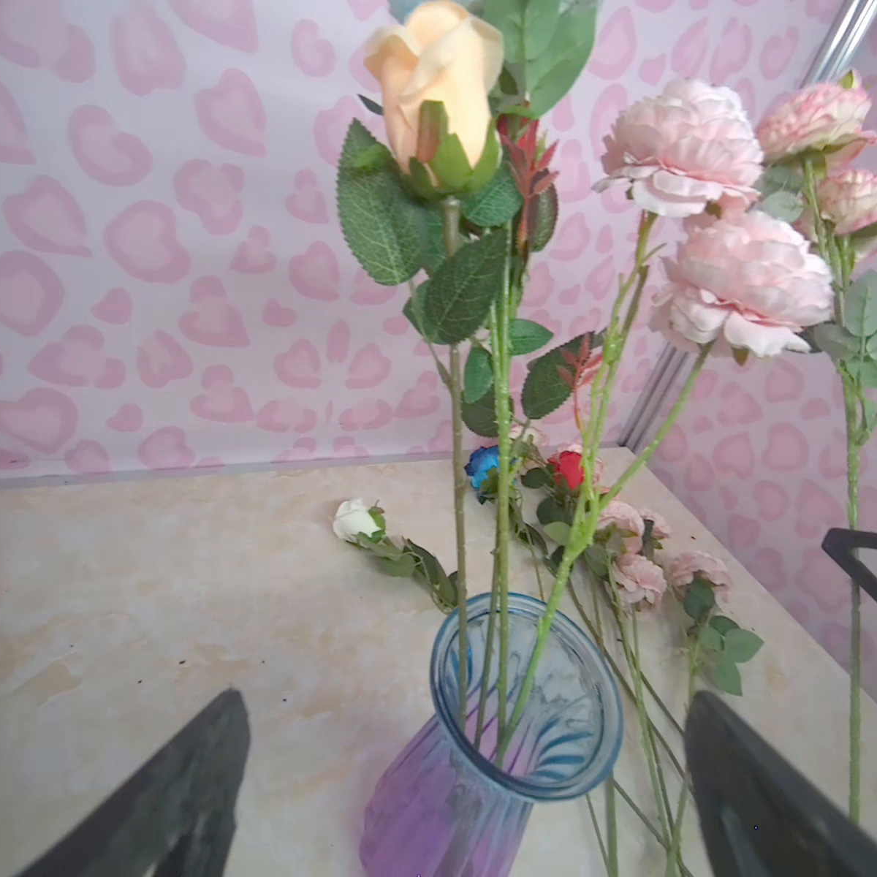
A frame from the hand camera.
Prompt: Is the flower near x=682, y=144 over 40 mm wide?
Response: yes

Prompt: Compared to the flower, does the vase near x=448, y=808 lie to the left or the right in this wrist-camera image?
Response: left

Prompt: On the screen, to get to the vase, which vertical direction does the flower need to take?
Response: down

